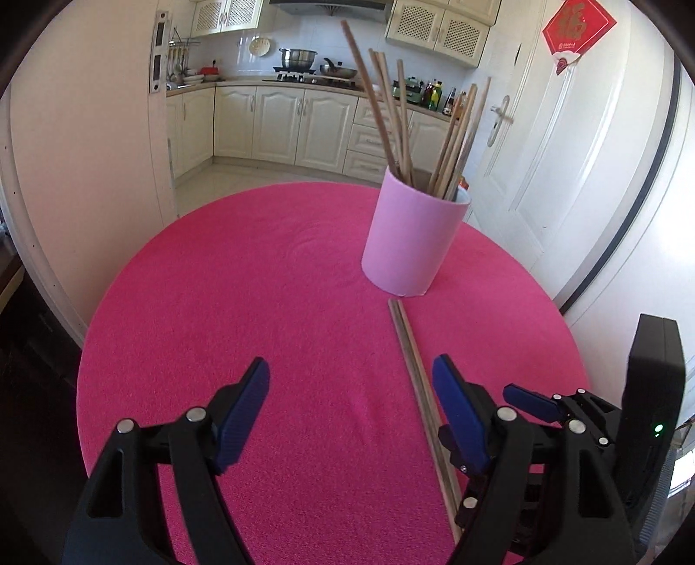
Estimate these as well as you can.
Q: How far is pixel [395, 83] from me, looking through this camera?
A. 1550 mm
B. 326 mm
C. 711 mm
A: A
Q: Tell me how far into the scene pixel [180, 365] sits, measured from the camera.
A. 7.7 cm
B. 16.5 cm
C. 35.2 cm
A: B
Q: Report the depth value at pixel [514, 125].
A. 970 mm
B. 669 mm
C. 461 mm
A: B
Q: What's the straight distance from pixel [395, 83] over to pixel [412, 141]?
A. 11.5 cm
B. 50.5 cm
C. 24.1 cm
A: B
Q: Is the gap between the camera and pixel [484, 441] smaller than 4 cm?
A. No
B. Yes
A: A
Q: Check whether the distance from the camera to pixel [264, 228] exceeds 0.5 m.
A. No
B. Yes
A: A
